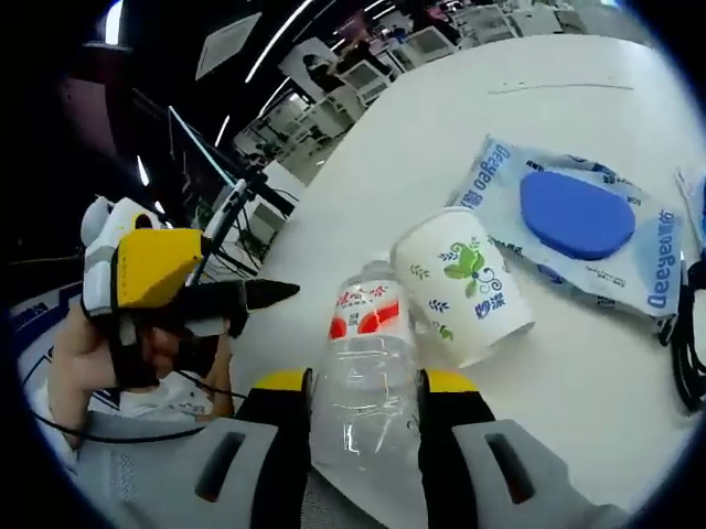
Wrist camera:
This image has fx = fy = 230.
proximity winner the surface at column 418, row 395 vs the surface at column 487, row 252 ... surface at column 418, row 395
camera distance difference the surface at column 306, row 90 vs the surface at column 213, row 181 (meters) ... 3.536
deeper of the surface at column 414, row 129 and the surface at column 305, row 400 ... surface at column 414, row 129
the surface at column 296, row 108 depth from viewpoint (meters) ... 4.187
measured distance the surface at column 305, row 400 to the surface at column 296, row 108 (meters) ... 5.694
